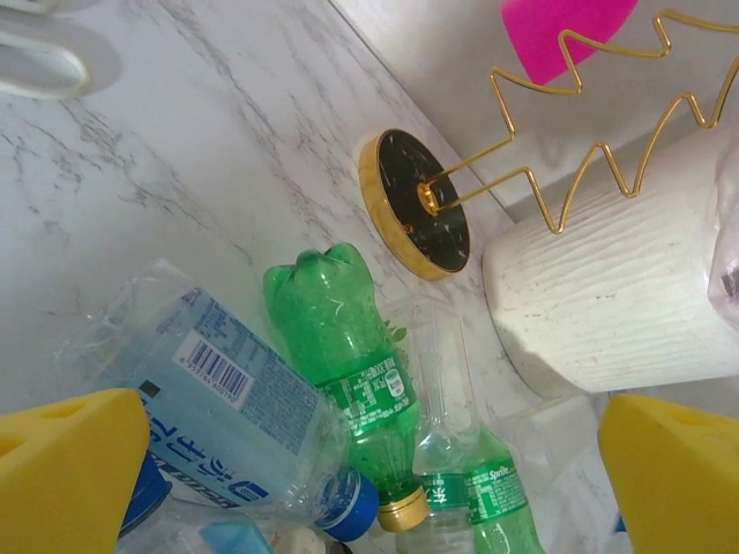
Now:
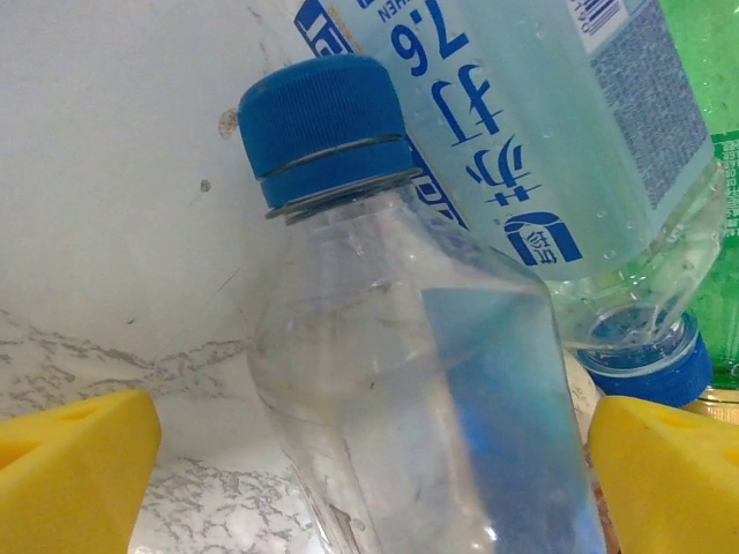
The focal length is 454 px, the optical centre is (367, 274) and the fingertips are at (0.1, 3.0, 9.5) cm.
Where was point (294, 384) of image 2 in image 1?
out of view
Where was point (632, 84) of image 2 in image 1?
[265, 407]
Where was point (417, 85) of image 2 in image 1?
[158, 444]
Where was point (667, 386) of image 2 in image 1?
[355, 522]
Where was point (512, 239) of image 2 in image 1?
[234, 493]
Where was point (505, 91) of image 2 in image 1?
[202, 441]
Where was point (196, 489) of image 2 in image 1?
out of view
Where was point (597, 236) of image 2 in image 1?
[271, 483]
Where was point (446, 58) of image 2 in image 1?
[169, 436]
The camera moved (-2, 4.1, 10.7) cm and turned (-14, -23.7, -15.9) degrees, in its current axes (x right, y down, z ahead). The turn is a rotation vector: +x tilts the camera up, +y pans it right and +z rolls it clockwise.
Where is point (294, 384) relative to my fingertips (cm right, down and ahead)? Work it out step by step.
In image 1: out of view, so can't triangulate
Estimated depth ≈ 8.5 cm
Right of the camera = (x - centre x) * depth / focal length = (294 - 367) * 8.5 / 454 = -1.4 cm
Down from the camera = (y - centre y) * depth / focal length = (384 - 274) * 8.5 / 454 = 2.1 cm
Offset = (right, down, depth) - fingertips = (-1.4, 2.1, 8.5) - (0.1, 3.0, 9.5) = (-1.5, -0.9, -1.0) cm
Between the fingers? maybe
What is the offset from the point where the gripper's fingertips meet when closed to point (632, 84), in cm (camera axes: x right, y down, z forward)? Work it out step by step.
In image 1: (265, 407)
Lens distortion: small
With the camera's turn undone = (265, 407) rotated by (14, 23.7, 15.9) degrees = (438, 286)
Shift in y = 286 - 84 = 202 px
Pixels from centre = 286 - 274 = 12 px
Depth = (focal length * move down - pixels from centre * move ahead) / shift = (454 * 4.1 - 12 * 10.7) / 202 = (1861.4 - 128.4) / 202 = 1733 / 202 = 8.6 cm
Right of the camera = (x - centre x) * depth / focal length = (632 - 367) * 8.6 / 454 = 5.0 cm
Down from the camera = (y - centre y) * depth / focal length = (84 - 274) * 8.6 / 454 = -3.6 cm
Offset = (right, down, depth) - fingertips = (5.0, -3.6, 8.6) - (0.1, 3.0, 9.5) = (4.9, -6.6, -0.9) cm
Between the fingers? no
